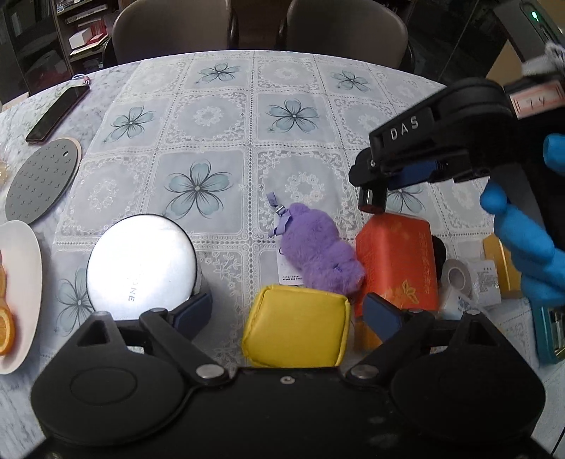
distance from camera to the surface at (275, 313) = 17 centimetres.
the surface at (111, 190) depth = 27 centimetres.
the surface at (394, 231) camera range = 22 centimetres.
depth reading for the surface at (233, 315) = 23 centimetres.
